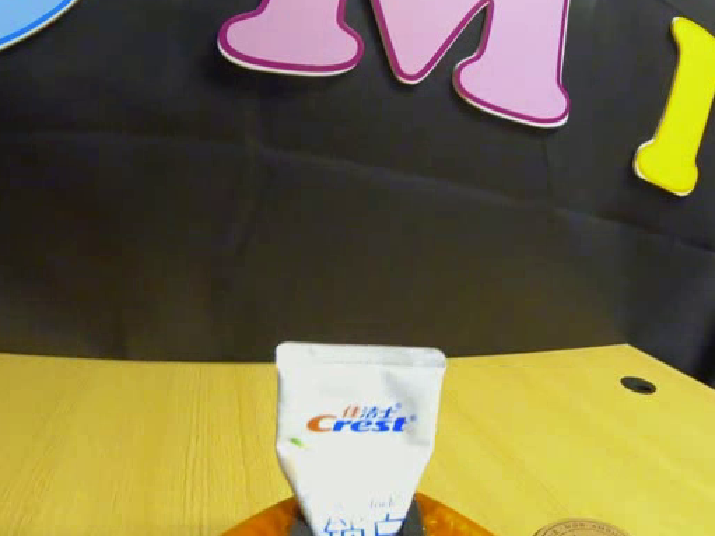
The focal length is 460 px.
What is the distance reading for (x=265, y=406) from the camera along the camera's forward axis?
372 millimetres

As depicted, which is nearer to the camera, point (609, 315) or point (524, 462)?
point (524, 462)

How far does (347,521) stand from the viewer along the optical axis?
103 mm

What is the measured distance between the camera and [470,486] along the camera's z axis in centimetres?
29.0

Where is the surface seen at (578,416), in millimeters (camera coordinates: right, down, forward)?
(234, 174, 408)

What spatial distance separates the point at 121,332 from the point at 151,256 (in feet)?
0.32

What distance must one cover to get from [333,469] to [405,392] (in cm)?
3.1

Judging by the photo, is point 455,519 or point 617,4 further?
point 617,4

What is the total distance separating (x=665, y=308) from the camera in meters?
0.63

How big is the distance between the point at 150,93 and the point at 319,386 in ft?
1.01

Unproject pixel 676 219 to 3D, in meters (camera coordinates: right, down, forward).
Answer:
(0.471, -0.092, 0.540)

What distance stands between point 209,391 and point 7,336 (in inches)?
8.97

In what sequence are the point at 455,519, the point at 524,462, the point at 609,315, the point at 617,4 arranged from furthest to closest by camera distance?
1. the point at 609,315
2. the point at 617,4
3. the point at 524,462
4. the point at 455,519

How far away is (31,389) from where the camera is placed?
316mm

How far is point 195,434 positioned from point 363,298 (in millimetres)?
219

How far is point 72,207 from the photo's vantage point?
1.047ft

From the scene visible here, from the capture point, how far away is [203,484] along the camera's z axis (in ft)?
0.85

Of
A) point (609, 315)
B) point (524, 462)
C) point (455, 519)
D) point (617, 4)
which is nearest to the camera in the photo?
point (455, 519)

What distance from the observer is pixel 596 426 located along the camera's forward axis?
387mm

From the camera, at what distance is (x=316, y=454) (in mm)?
109

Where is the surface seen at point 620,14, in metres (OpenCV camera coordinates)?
(0.303, -0.346, 0.377)

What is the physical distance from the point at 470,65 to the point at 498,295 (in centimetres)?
28.9

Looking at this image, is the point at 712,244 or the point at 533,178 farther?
the point at 712,244
